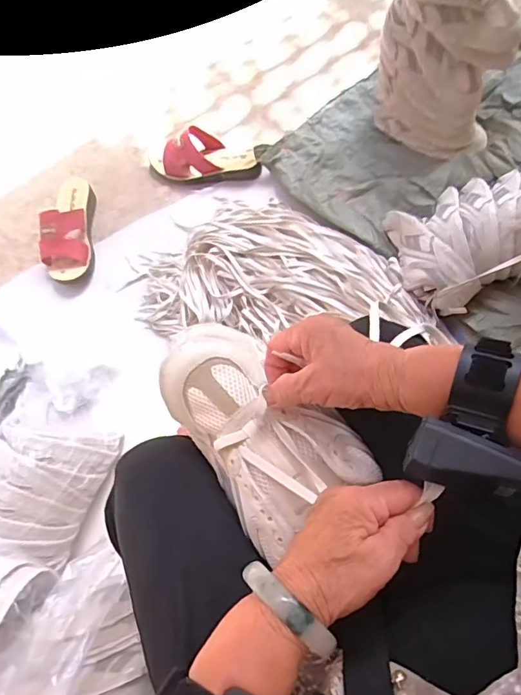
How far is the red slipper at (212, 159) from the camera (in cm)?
99.5
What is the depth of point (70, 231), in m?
0.93
